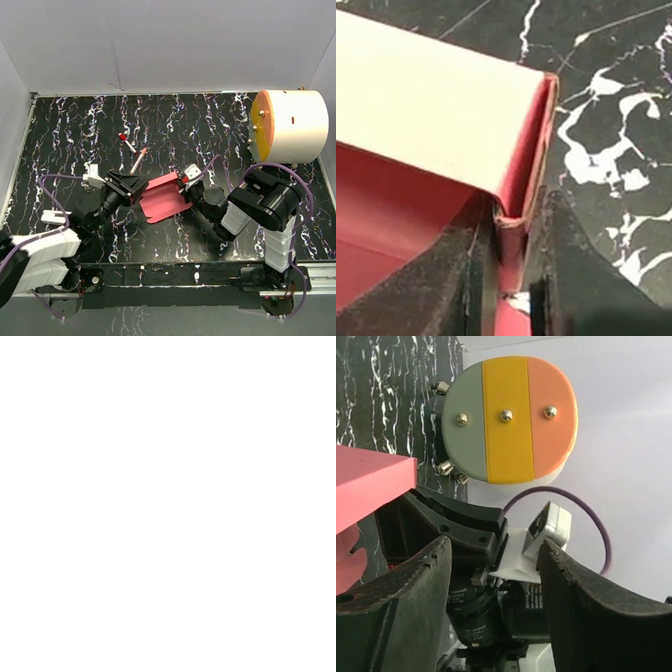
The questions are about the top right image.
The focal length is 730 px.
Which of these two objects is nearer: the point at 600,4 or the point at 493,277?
the point at 493,277

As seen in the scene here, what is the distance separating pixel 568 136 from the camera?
0.216 m

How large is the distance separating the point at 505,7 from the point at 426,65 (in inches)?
5.02

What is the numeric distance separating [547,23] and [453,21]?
0.101ft

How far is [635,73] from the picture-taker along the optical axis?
0.231 metres

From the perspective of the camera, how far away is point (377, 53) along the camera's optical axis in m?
0.118

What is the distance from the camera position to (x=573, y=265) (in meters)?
0.099

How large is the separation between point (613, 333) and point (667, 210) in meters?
0.177

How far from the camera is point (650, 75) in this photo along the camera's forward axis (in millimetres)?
231

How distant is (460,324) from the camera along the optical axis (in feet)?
0.274

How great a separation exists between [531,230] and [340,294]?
7.6 centimetres

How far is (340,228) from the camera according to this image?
18.9cm

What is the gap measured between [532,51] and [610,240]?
0.222 feet

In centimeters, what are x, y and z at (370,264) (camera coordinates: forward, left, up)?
(18.6, 3.3, -2.3)

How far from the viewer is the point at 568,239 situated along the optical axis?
0.365 ft

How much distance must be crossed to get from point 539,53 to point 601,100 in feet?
0.084

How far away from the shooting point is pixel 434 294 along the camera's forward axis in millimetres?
91

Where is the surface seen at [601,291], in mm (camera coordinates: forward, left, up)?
(89, -12, -15)

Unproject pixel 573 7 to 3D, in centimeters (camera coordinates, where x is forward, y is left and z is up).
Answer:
(24.2, -2.3, 5.4)
